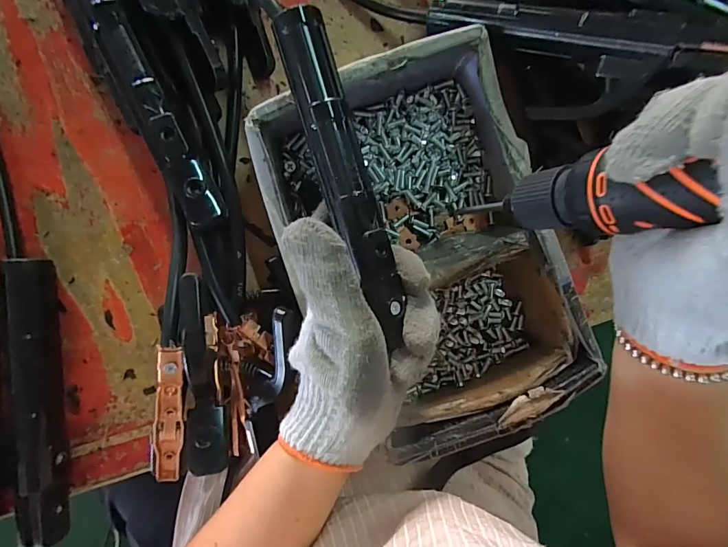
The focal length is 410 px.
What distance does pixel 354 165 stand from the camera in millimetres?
235

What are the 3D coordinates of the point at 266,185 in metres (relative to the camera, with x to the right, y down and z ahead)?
(-0.060, -0.054, 0.251)

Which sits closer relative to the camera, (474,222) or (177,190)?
(177,190)

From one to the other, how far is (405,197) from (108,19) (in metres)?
0.22

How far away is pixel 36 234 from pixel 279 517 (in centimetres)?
25.6

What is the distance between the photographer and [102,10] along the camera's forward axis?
24.6 cm

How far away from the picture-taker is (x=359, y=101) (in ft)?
0.99

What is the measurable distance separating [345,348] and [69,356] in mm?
224

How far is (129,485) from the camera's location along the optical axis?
1.505ft

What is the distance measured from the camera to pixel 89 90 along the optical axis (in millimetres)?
294

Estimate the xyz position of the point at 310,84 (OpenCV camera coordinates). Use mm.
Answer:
(-30, -104, 225)

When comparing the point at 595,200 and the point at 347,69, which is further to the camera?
the point at 347,69

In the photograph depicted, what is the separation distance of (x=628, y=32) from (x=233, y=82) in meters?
0.26

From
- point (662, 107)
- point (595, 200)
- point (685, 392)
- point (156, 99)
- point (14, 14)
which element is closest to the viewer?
point (662, 107)

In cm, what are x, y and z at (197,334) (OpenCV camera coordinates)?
(-9.9, 3.6, 24.2)

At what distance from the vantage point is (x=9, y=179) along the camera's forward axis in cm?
28.6

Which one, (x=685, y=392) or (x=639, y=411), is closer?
(x=685, y=392)

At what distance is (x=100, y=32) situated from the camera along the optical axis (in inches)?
9.73

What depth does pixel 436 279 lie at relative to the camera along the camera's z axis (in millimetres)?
287

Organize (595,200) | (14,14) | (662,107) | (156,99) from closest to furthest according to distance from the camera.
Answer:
(662,107) < (595,200) < (156,99) < (14,14)

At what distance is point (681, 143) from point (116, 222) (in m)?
0.33

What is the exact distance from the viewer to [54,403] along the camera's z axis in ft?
0.94

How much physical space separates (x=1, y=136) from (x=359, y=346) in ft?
0.97
